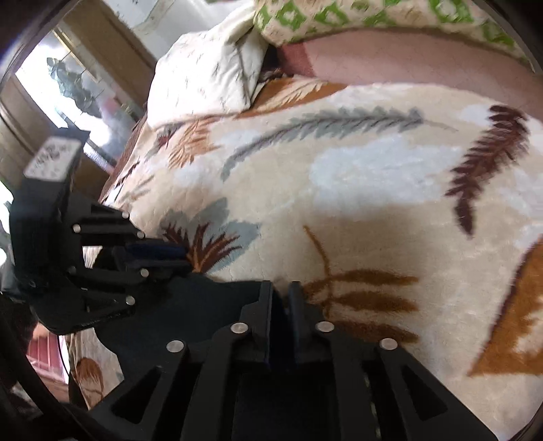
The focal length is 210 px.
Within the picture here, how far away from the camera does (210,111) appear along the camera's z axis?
0.301 metres

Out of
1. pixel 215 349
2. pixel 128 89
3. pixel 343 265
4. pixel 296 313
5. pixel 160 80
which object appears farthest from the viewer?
pixel 128 89

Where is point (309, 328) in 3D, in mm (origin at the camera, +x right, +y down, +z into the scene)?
(14, 40, 82)

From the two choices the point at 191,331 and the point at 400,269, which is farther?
the point at 191,331

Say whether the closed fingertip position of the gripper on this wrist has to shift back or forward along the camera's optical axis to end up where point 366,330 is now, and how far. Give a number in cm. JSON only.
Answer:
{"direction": "back", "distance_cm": 3.2}

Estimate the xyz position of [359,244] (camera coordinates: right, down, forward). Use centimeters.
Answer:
(5.1, 0.7, 12.2)

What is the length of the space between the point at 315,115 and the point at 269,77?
0.163 m

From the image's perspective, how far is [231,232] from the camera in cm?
17.5

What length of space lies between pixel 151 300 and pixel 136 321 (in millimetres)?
26

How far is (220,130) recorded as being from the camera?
0.297 metres

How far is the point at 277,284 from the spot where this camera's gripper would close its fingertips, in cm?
0.6

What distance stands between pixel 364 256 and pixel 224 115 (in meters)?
0.329

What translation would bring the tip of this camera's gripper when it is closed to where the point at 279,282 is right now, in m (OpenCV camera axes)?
(0.001, -0.004, 0.005)

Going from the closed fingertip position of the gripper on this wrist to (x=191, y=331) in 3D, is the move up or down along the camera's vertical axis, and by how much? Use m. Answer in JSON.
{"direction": "down", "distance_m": 0.033}

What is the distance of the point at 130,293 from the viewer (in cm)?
11.1

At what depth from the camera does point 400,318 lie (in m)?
0.091

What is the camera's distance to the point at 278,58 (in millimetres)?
274

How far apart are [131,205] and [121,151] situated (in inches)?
31.04

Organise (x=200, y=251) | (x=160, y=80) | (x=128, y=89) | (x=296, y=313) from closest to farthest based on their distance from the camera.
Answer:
(x=296, y=313), (x=200, y=251), (x=160, y=80), (x=128, y=89)

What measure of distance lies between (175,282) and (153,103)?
0.481 m

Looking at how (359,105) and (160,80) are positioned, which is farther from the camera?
(160,80)

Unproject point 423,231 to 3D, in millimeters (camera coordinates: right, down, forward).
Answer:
(90, -1, 106)

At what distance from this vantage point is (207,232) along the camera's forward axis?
0.618 ft

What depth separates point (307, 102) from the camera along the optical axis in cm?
24.2

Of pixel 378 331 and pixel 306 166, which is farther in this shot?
pixel 306 166

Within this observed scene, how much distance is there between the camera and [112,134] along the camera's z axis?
2.306ft

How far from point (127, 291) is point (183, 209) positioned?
0.137m
